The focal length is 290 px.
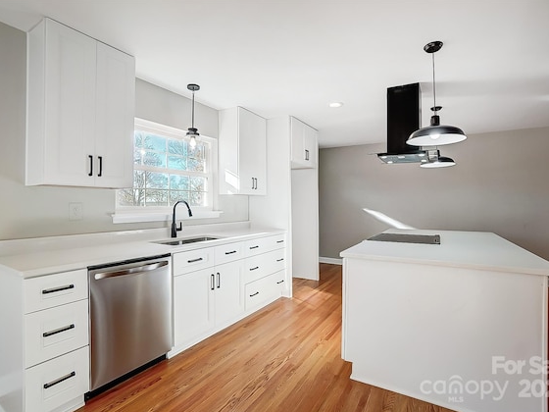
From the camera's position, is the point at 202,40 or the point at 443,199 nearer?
the point at 202,40

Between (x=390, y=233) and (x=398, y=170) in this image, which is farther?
(x=398, y=170)

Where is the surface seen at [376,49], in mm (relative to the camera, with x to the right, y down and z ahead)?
(762, -1160, 2123)

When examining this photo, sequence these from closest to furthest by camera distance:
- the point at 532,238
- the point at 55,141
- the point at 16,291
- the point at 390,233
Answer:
the point at 16,291 < the point at 55,141 < the point at 390,233 < the point at 532,238

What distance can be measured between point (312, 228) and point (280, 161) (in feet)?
4.30

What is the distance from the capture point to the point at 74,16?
181cm

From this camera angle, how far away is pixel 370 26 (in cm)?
185

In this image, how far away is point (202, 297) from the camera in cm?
256

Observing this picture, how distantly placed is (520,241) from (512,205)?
0.57 meters

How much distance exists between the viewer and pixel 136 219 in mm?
2638

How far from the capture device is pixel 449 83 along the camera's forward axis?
2.71 meters

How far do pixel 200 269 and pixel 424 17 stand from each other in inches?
96.1

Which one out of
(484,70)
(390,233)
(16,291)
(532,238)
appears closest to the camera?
(16,291)

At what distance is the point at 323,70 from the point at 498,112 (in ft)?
8.65

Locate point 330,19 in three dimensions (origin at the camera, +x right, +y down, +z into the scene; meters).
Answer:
(0.35, -1.16, 1.78)

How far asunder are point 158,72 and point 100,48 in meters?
0.50

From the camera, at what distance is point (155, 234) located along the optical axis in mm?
2828

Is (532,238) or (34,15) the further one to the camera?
(532,238)

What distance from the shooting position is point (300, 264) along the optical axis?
187 inches

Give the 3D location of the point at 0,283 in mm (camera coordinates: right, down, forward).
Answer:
(-1630, 464, 1747)

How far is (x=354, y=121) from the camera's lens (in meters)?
4.02

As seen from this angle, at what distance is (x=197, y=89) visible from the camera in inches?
114

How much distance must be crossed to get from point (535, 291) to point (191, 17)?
2.52 metres
